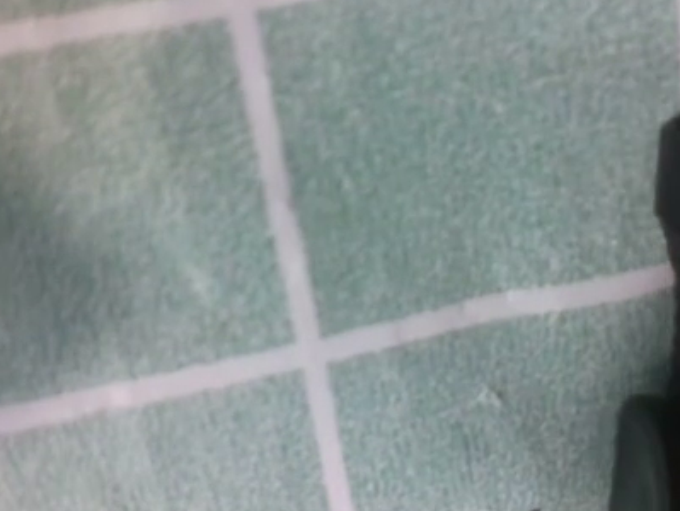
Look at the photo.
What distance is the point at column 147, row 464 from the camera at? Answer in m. 0.124 metres
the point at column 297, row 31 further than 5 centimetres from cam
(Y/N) Y
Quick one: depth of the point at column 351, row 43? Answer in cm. 11.1 centimetres
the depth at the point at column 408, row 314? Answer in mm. 121 millimetres
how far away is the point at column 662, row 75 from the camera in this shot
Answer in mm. 115 millimetres
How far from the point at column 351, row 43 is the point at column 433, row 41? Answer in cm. 0.9 centimetres
